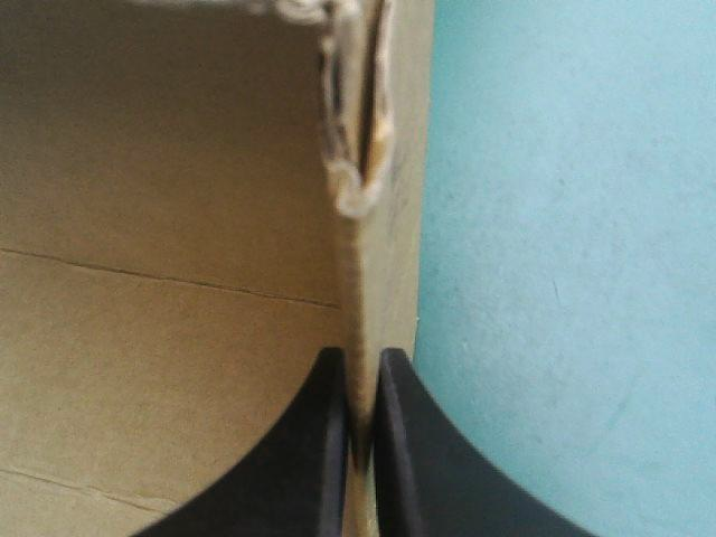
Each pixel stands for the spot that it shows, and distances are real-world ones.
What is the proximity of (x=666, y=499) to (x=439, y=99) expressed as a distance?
0.210 m

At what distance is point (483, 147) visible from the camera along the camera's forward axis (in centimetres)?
28.4

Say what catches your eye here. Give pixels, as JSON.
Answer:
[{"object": "board", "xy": [360, 290]}]

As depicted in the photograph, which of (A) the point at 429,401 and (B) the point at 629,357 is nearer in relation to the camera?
(A) the point at 429,401

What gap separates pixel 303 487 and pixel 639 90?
281 millimetres

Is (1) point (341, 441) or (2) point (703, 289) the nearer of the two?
(1) point (341, 441)

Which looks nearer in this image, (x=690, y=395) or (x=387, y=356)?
(x=387, y=356)

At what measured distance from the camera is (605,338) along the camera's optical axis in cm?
24.3

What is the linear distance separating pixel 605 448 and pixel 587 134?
147 millimetres

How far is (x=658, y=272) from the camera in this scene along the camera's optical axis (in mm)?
248

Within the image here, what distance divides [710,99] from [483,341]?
165mm

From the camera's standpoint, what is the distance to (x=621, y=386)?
0.235 m

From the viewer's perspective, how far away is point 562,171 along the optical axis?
10.73 inches

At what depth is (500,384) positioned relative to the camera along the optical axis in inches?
9.59

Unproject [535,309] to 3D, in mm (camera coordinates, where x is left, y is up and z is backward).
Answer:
(-81, -30, -252)

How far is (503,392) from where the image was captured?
242 mm

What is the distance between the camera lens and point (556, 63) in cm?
29.5

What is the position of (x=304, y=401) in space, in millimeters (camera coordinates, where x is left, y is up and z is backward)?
(9, -27, -94)
